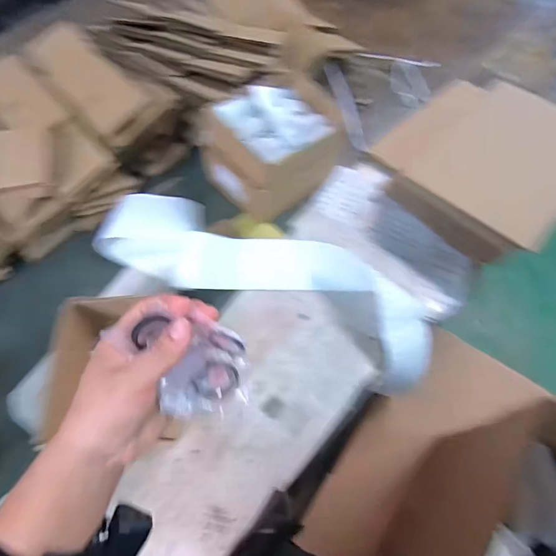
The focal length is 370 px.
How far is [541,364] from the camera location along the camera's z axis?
1708 mm

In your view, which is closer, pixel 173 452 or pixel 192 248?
pixel 173 452

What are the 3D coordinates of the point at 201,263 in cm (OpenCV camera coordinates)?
(-11.8, -2.2, 56.2)

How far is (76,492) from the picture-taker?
0.798 ft

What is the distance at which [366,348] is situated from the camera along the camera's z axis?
1.773 ft

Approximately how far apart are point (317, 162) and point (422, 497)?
577mm

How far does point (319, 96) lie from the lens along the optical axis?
0.65m

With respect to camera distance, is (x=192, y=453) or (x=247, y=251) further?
(x=247, y=251)

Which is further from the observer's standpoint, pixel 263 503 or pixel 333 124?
pixel 333 124

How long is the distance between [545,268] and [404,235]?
4.456 ft

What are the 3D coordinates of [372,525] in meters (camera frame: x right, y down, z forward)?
(0.152, 0.400, 0.593)

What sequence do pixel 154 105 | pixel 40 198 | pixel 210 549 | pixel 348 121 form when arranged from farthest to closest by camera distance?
pixel 348 121, pixel 154 105, pixel 40 198, pixel 210 549

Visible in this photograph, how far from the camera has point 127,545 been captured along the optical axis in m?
0.29

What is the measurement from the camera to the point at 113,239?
2.048 ft

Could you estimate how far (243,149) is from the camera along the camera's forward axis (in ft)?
1.89

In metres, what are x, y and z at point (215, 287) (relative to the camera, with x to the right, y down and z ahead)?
(-0.097, 0.014, 0.571)

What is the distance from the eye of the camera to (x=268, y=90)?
0.60 meters

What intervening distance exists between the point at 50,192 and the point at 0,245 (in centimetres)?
13.9

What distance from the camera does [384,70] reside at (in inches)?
31.69

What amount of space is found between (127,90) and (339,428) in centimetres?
64.2

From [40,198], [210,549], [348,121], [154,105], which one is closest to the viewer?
[210,549]

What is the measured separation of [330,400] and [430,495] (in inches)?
9.78

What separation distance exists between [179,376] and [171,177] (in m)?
0.53
